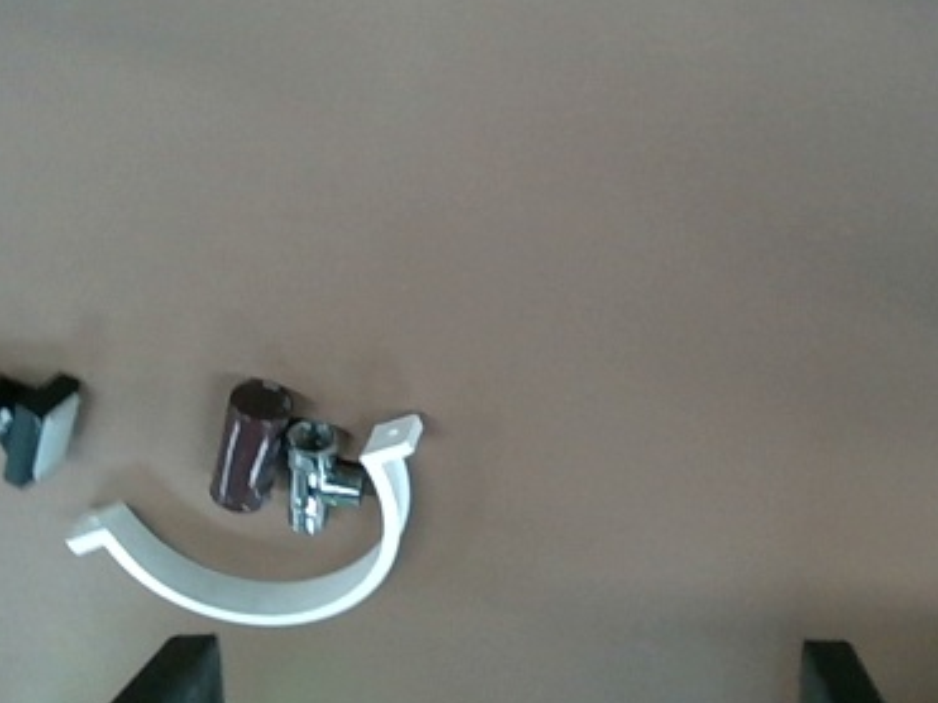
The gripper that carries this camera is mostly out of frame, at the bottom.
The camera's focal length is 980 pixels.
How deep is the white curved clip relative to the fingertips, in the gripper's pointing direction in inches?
Approximately 13.7 inches.
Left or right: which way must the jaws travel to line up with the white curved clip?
Left.
